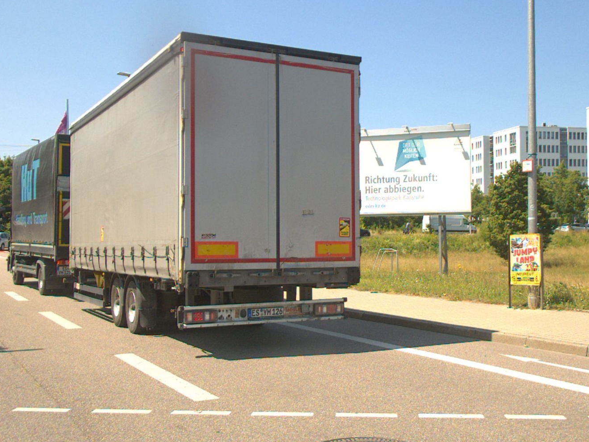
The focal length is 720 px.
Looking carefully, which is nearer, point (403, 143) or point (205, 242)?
point (205, 242)

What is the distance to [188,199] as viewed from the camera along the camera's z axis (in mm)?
8488

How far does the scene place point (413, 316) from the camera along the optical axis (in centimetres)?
1225

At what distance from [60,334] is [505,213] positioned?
178 ft

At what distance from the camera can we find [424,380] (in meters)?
7.39

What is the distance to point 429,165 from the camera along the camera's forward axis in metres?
34.5

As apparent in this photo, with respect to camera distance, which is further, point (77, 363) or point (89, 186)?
point (89, 186)

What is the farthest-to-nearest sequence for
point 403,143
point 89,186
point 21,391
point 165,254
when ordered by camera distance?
point 403,143 → point 89,186 → point 165,254 → point 21,391

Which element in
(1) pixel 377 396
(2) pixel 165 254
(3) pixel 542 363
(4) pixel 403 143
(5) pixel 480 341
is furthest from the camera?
(4) pixel 403 143

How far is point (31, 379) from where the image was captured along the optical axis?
7.75 meters

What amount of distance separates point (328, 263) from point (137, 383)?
282cm

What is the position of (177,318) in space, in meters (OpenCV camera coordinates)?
(-1.74, 1.38, 10.75)

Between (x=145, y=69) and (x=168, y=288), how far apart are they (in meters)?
2.95

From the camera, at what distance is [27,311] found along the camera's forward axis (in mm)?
14735

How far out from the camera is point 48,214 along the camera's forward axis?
16.5 meters

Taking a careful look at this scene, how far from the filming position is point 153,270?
32.0 ft

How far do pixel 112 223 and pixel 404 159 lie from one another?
2476 centimetres

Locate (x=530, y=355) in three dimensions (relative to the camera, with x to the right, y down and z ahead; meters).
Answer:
(2.92, 1.58, 8.82)

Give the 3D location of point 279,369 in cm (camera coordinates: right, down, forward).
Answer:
(-16, 159, 808)

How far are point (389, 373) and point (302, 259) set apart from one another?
72.7 inches

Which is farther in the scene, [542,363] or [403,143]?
[403,143]

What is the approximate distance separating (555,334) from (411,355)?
2191 mm

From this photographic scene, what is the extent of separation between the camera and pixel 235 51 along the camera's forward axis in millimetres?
8561
